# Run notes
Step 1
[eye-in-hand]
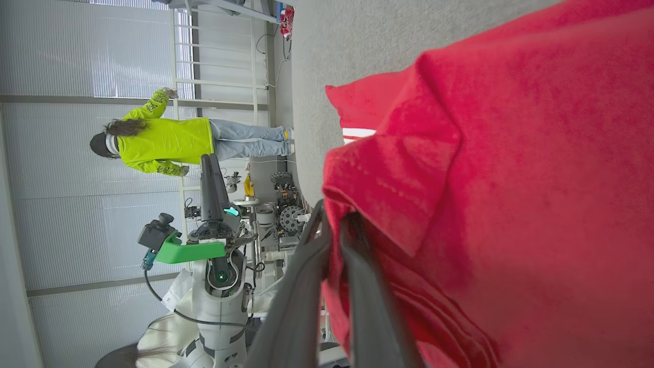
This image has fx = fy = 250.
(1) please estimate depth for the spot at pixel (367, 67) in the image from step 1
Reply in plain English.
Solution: Around 24.3 centimetres.
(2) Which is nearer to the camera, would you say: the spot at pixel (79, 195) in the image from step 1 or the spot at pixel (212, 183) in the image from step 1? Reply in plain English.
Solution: The spot at pixel (212, 183) in the image from step 1 is closer.
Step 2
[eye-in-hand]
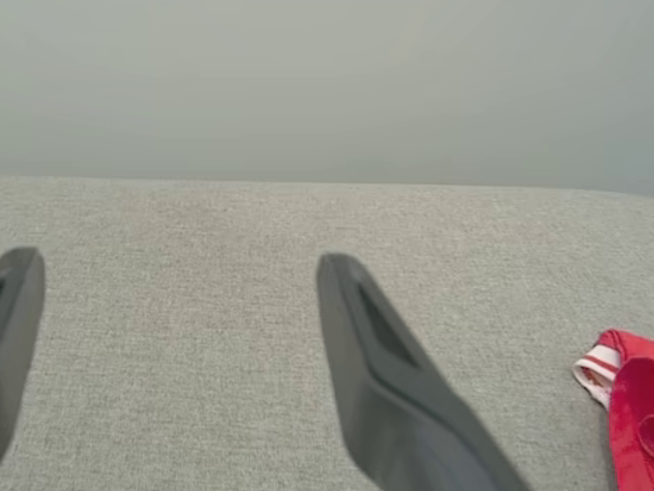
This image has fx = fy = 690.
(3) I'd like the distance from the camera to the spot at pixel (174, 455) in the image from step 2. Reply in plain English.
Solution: I'd estimate 28.7 centimetres.
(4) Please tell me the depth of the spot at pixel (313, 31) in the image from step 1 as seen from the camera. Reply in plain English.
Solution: Close to 38.1 centimetres.
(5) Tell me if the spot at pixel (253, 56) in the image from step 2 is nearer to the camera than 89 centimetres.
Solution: Yes
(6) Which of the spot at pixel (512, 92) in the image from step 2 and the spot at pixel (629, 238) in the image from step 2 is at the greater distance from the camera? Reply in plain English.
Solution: Looks like the spot at pixel (512, 92) in the image from step 2.
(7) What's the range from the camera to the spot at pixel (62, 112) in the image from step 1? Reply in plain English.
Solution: About 239.9 centimetres from the camera.
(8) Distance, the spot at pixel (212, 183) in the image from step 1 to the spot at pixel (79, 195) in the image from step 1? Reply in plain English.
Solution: My estimate is 319.8 centimetres.
